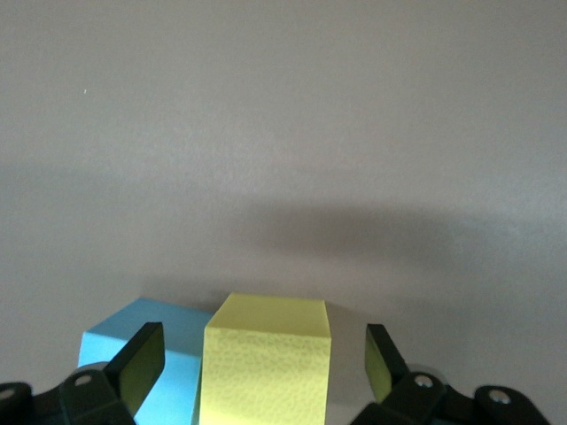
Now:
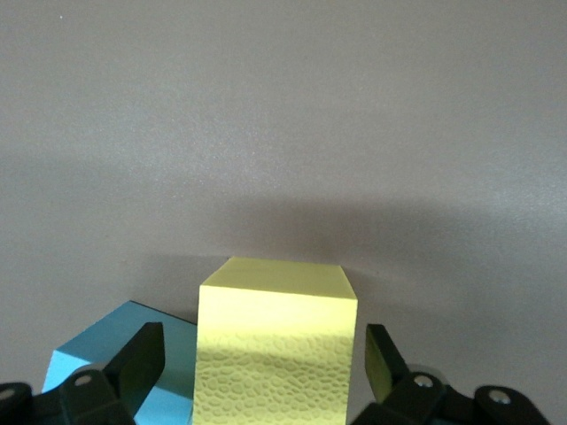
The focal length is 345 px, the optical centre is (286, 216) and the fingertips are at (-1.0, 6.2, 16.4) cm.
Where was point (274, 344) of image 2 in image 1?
[265, 374]
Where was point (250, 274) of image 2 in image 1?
[245, 313]
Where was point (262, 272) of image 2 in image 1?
[256, 309]
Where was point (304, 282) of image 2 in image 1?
[290, 320]
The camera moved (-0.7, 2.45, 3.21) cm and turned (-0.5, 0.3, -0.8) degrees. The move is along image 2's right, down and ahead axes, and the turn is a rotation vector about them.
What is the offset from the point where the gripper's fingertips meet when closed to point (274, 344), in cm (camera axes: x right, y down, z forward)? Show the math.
Same point in image 1: (265, 374)
Lens distortion: small
With the camera's turn undone = (265, 374) rotated by (0.5, -0.3, 0.8) degrees = (261, 370)
Disparity in y = 370 - 344 = 26 px
Pixels from centre = 370 - 216 = 154 px
Depth = (focal length * move down - pixels from centre * move ahead) / disparity = (345 * 2.45 - 154 * 3.21) / 26 = (845.25 - 494.34) / 26 = 350.91 / 26 = 13.5 cm
Right of the camera = (x - centre x) * depth / focal length = (274 - 286) * 13.5 / 345 = -0.5 cm
Down from the camera = (y - centre y) * depth / focal length = (344 - 216) * 13.5 / 345 = 5.0 cm
From the fingertips = (right, down, depth) - fingertips = (-0.5, 5.0, 13.5) - (-1.0, 6.2, 16.4) = (0.5, -1.2, -2.9) cm
Between the fingers? maybe
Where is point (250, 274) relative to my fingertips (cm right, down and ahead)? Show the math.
Same point in image 1: (245, 313)
Lens distortion: small
With the camera's turn undone = (245, 313) rotated by (0.5, -0.3, 0.8) degrees = (242, 309)
Disparity in y = 309 - 274 = 35 px
Pixels from centre = 309 - 216 = 93 px
Depth = (focal length * move down - pixels from centre * move ahead) / disparity = (345 * 2.45 - 93 * 3.21) / 35 = (845.25 - 298.53) / 35 = 546.72 / 35 = 15.6 cm
Right of the camera = (x - centre x) * depth / focal length = (250 - 286) * 15.6 / 345 = -1.6 cm
Down from the camera = (y - centre y) * depth / focal length = (274 - 216) * 15.6 / 345 = 2.6 cm
From the fingertips = (right, down, depth) - fingertips = (-1.6, 2.6, 15.6) - (-1.0, 6.2, 16.4) = (-0.6, -3.6, -0.8) cm
Between the fingers? no
